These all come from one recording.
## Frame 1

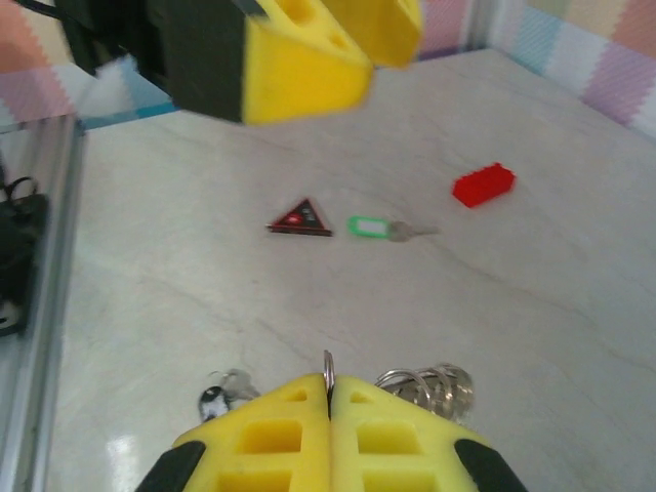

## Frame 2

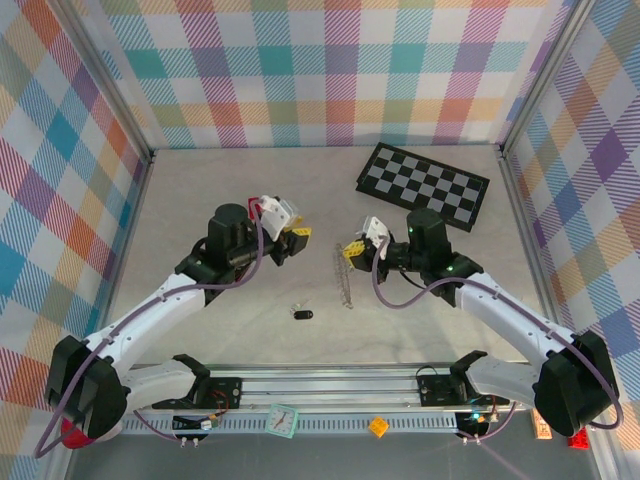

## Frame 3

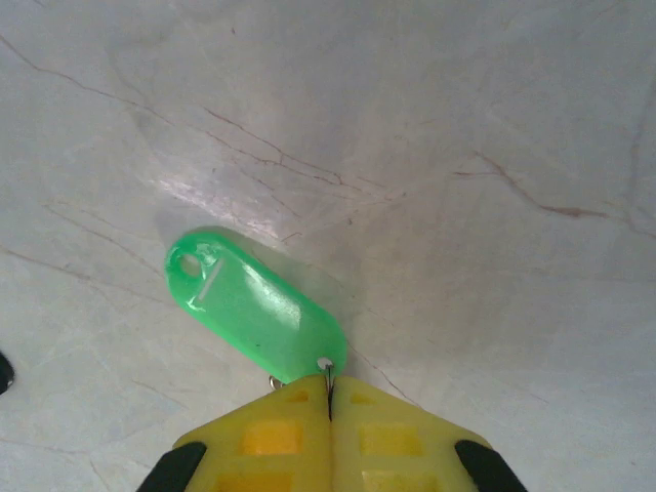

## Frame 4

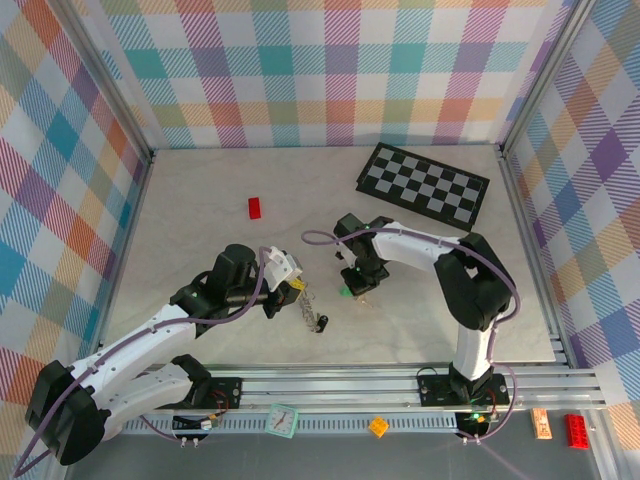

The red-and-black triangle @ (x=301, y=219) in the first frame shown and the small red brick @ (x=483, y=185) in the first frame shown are 0.201 meters apart.
